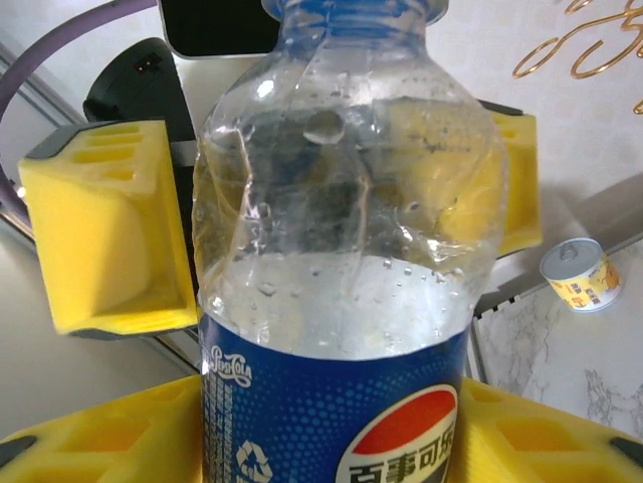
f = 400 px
The plastic bottle at column 332, row 252 vs the point at column 625, row 292, which is nearer the lens?
Answer:
The plastic bottle at column 332, row 252.
Estimate depth: the point at column 430, row 368.
Answer:
6.1 cm.
distance from camera to the point at column 464, row 309?
Answer:
6.4 cm.
Depth reading at the point at column 497, row 435?
Answer:
6.4 cm.
how far away is the point at column 468, row 400 from the camera in this shot
Answer:
7.6 cm.
For this image, determine the depth of the point at column 329, row 92.
Answer:
6.2 cm.
How far back from the lens is the point at column 169, row 401?
Answer:
7.6 cm.
